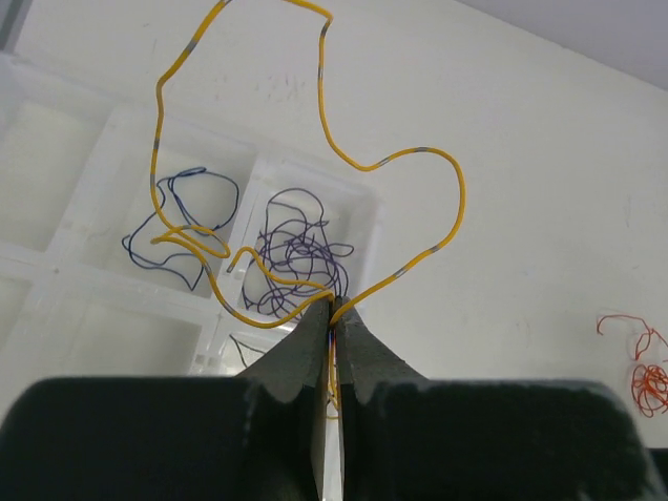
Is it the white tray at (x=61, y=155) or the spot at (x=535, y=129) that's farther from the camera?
the spot at (x=535, y=129)

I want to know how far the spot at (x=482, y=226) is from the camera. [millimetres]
529 mm

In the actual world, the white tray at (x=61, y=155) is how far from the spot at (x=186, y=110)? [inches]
5.0 in

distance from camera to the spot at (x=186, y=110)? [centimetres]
43.7 cm

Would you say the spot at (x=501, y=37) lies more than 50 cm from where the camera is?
yes

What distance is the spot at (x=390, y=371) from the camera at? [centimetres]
8.1 cm

